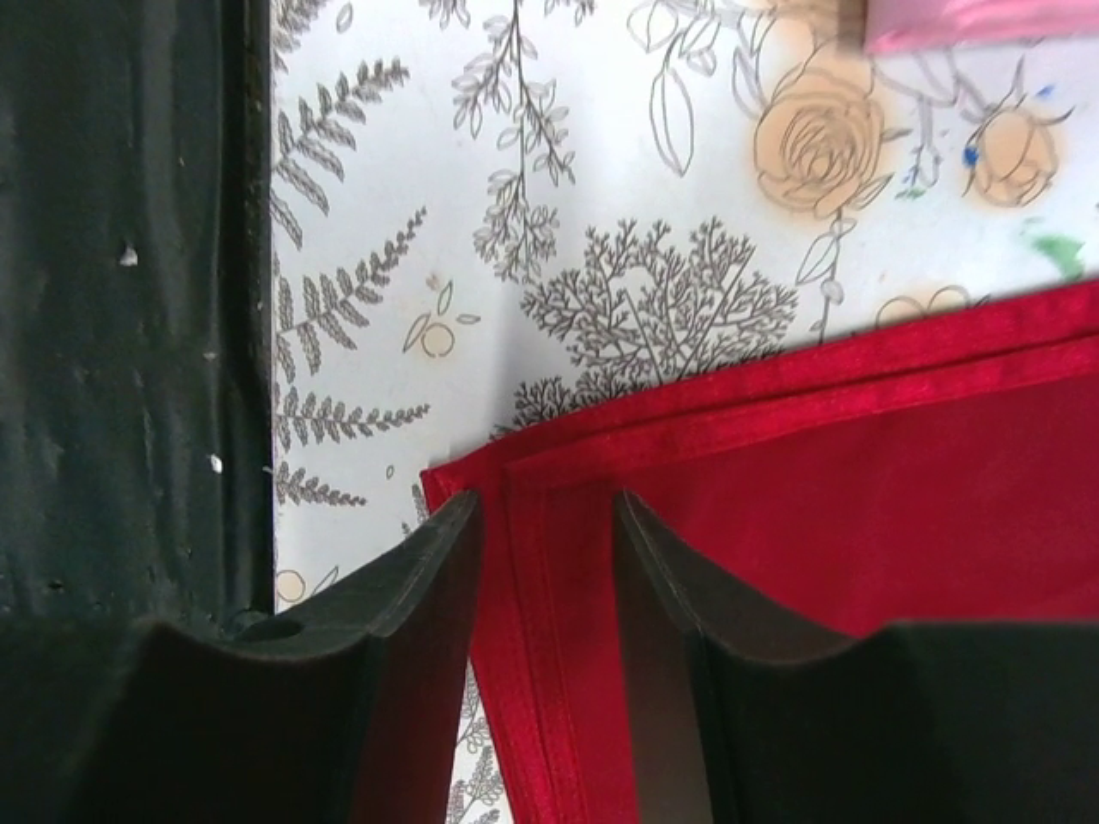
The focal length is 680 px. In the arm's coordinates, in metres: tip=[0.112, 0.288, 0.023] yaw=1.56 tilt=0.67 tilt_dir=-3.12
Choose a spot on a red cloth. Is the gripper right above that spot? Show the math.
Red cloth: at (905, 471)
Going straight down, the gripper lands at: (544, 499)
Gap right in the image ≈ 0.081 m
Gap up in the image ≈ 0.007 m
Image right, in the arm's axes = (cos(yaw), sin(yaw)) = (cos(1.56), sin(1.56)) = (0.011, 1.000)
Image up, in the arm's axes = (-sin(yaw), cos(yaw)) = (-1.000, 0.011)
Move = gap right × image right + gap up × image up = 0.081 × (0.011, 1.000) + 0.007 × (-1.000, 0.011) = (-0.006, 0.081) m
New position = tip + move = (0.112, 0.288) + (-0.006, 0.081) = (0.106, 0.369) m
Distance to move = √((-0.006)² + 0.081²) = 0.081 m
Lined up (within 0.02 m)? 0.081 ≥ 0.02, so no
